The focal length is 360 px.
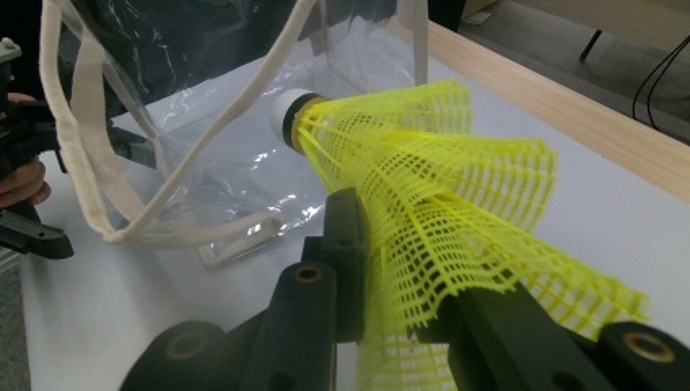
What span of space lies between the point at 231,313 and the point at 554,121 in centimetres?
39.9

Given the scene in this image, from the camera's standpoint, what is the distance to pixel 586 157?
341 millimetres

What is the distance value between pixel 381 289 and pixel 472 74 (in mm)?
467

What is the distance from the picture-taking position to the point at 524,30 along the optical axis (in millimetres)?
1729

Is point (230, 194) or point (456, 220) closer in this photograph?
point (456, 220)

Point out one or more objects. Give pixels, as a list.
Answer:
- yellow mesh (423, 163)

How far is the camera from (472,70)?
1.579ft

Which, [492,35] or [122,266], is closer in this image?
[122,266]

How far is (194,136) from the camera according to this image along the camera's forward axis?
0.404 m

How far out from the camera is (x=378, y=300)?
3.14 inches

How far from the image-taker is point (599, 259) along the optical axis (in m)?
0.276

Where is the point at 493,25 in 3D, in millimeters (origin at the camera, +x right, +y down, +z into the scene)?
(756, -860, 1781)

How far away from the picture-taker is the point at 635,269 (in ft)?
0.883

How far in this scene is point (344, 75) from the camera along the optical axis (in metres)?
0.452

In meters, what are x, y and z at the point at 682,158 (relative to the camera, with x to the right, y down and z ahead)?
(0.346, -0.037, 0.360)

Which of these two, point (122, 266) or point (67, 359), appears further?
point (122, 266)

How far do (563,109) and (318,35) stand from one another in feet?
1.019

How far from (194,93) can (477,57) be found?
39.1cm
